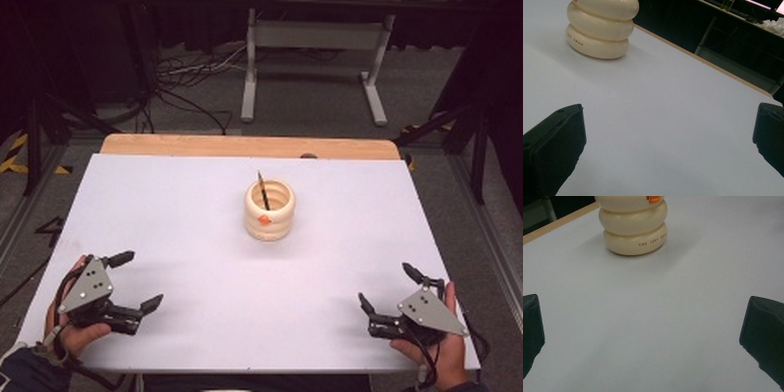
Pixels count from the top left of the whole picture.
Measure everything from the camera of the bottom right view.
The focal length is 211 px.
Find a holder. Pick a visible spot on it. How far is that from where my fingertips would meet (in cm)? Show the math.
Where the fingertips would meet: pixel (645, 316), depth: about 11.2 cm
Holder: pixel (632, 226), depth: about 28.9 cm
Forward = object depth - fingertip depth = 28.9 - 11.2 = 17.7 cm
Right of the fingertips: about -0.3 cm
Down from the fingertips: about -12.0 cm
Total distance = sqrt(forward^2 + right^2 + down^2) = sqrt(17.7^2 + (-0.3)^2 + (-12.0)^2) = 21.4 cm
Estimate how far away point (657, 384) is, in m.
0.172
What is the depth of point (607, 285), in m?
0.281
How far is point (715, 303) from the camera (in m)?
0.232
